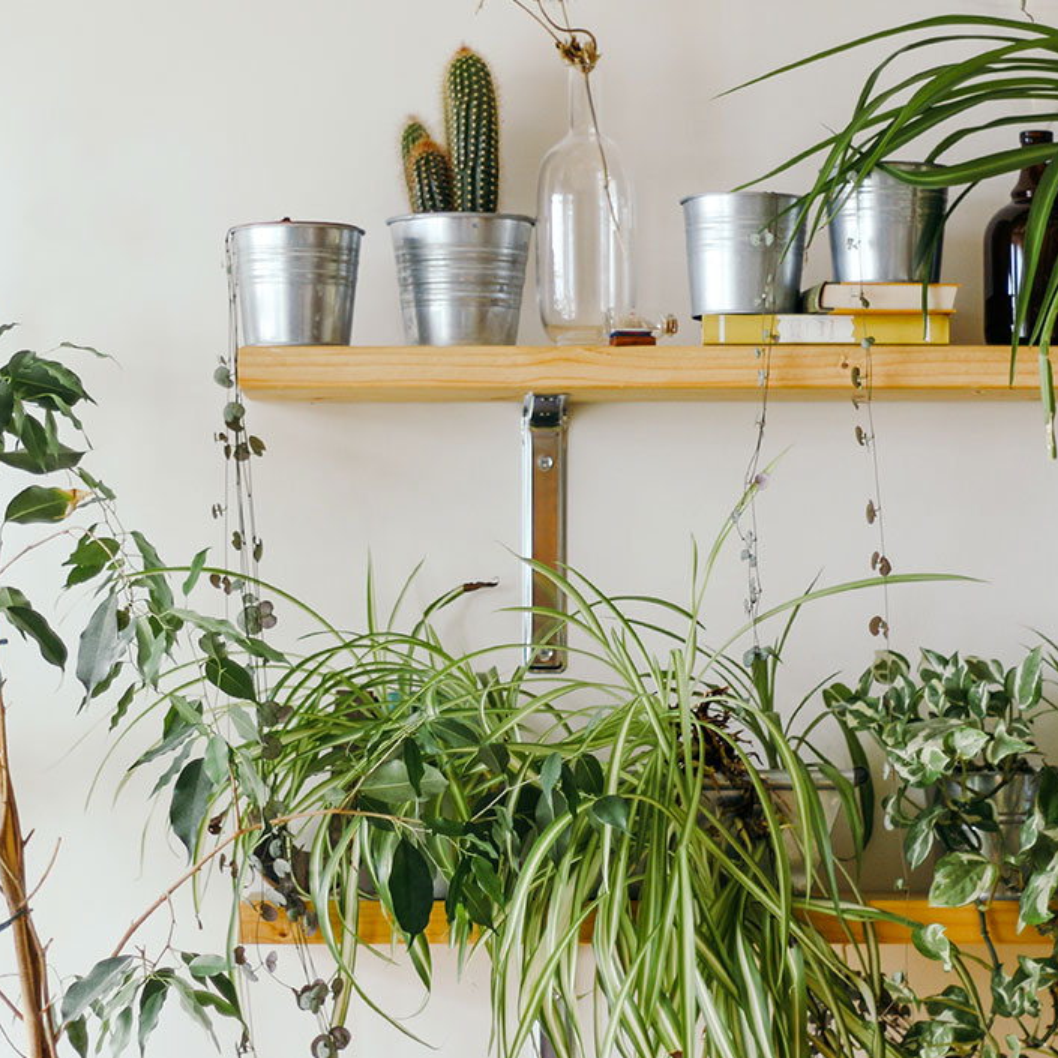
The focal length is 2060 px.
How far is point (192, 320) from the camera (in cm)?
186.7
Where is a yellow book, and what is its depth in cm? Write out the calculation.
Pixel: (827, 330)
Opposite edges: (704, 330), (947, 327)
Apparent size = √((947 − 704)² + (330 − 327)²) = 243 px
Real size ≈ 20.5 cm
Depth = focal length × real size ÷ apparent size = 2060 × 20.5 ÷ 243 = 173.8 cm
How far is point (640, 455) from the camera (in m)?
1.885
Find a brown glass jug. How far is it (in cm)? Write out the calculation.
Pixel: (1018, 258)
Opposite edges: (1034, 129), (1034, 339)
Apparent size = 339 − 129 = 210 px
Real size ≈ 18.2 cm
Depth = focal length × real size ÷ apparent size = 2060 × 18.2 ÷ 210 = 178.5 cm
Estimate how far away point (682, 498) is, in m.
1.888
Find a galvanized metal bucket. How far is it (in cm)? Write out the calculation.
Pixel: (461, 276)
Opposite edges: (452, 344), (468, 213)
Apparent size = √((468 − 452)² + (344 − 213)²) = 132 px
Real size ≈ 11.1 cm
Depth = focal length × real size ÷ apparent size = 2060 × 11.1 ÷ 132 = 173.2 cm
